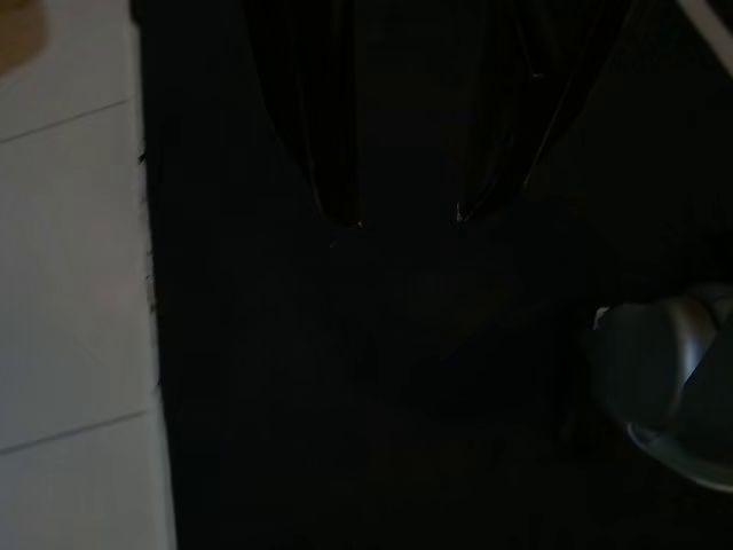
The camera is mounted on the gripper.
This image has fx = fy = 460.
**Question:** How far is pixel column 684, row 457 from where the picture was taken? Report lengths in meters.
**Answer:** 0.242

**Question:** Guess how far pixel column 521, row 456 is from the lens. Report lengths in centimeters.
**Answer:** 48.8

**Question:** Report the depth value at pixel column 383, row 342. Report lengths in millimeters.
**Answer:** 562

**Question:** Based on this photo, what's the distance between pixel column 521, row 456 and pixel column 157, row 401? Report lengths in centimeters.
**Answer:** 47.0

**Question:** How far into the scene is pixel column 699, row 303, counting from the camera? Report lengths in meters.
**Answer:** 0.263

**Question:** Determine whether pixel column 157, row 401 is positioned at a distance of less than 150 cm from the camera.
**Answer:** yes

